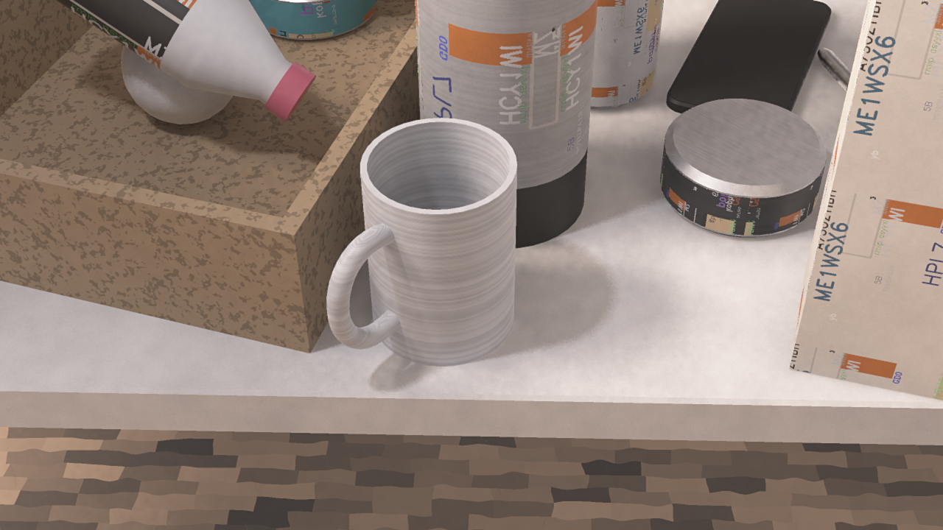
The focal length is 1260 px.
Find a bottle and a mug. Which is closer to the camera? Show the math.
Bottle: at (204, 46), depth ~ 64.0 cm
Mug: at (433, 253), depth ~ 54.9 cm
Compare the depths: 54.9 < 64.0
Answer: mug
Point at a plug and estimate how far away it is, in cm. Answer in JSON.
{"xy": [835, 67], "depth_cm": 76.7}
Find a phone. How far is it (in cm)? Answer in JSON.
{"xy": [751, 53], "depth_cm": 77.9}
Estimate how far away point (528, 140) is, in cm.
61.3
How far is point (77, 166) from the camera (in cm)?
70.9
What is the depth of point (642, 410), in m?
0.585
